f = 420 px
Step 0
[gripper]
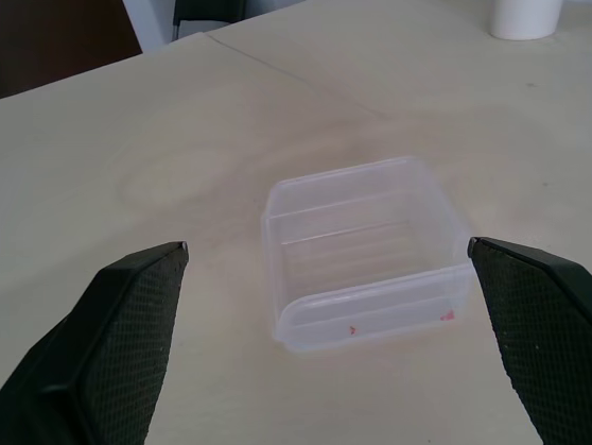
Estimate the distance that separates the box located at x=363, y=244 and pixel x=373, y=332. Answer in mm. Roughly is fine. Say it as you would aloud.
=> seventy-five millimetres
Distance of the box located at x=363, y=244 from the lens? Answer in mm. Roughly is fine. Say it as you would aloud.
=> two hundred eighty-six millimetres
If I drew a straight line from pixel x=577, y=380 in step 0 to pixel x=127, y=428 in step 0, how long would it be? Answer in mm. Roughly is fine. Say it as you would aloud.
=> seventy-two millimetres
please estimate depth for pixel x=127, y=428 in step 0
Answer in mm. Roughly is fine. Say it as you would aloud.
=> sixty-seven millimetres
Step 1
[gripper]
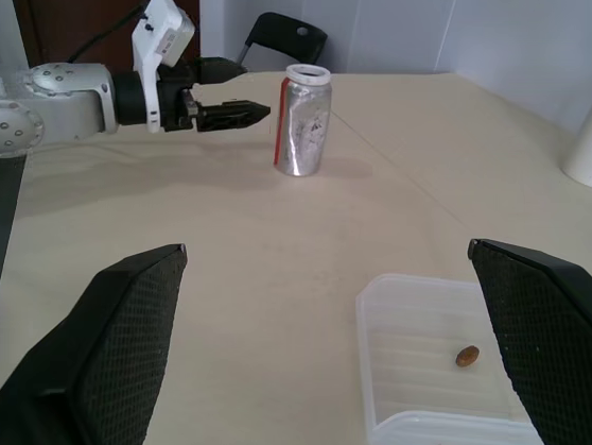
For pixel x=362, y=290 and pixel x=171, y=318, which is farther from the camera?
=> pixel x=362, y=290
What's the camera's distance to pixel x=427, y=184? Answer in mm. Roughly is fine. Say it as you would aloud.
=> five hundred sixteen millimetres
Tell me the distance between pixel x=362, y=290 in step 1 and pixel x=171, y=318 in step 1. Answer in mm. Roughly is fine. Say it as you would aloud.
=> two hundred fifty-nine millimetres
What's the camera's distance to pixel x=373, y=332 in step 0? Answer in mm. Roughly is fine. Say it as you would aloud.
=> two hundred twenty-six millimetres
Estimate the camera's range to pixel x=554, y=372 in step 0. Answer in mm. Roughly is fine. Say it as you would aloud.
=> seventy millimetres
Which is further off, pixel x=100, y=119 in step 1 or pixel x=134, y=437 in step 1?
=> pixel x=100, y=119 in step 1
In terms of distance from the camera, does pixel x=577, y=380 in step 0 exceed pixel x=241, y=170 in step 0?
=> no
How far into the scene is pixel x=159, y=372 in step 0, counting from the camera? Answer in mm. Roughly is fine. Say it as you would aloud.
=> eighty-two millimetres
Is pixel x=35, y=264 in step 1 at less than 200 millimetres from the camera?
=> no
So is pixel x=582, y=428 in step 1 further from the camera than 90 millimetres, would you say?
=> no
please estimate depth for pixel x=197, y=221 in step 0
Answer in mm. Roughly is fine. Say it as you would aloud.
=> three hundred forty-nine millimetres
